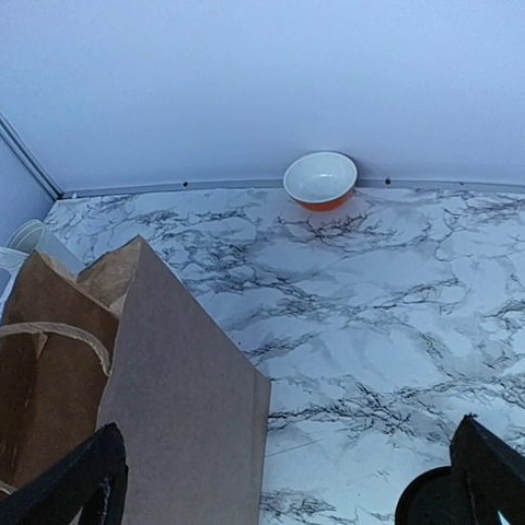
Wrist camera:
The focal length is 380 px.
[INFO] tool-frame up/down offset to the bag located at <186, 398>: down 103 millimetres
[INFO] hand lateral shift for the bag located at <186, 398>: left 68 millimetres
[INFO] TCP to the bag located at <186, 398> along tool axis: 114 millimetres
